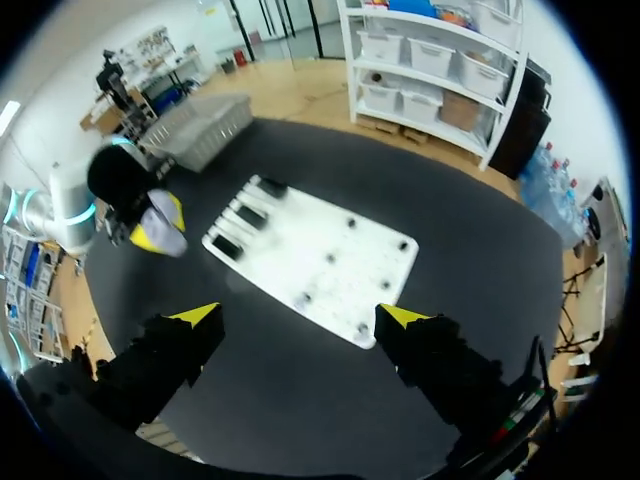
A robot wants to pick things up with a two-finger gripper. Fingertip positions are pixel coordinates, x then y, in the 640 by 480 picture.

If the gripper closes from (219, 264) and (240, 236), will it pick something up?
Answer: Yes

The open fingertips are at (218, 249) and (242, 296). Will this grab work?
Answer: No

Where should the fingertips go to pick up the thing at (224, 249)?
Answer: [[224, 262], [239, 239]]

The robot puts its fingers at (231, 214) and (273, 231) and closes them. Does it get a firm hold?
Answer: Yes

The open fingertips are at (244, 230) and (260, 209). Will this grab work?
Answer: Yes

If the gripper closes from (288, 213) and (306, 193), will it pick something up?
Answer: No

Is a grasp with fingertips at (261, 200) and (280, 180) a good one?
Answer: Yes

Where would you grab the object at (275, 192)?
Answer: [[254, 189], [295, 191]]

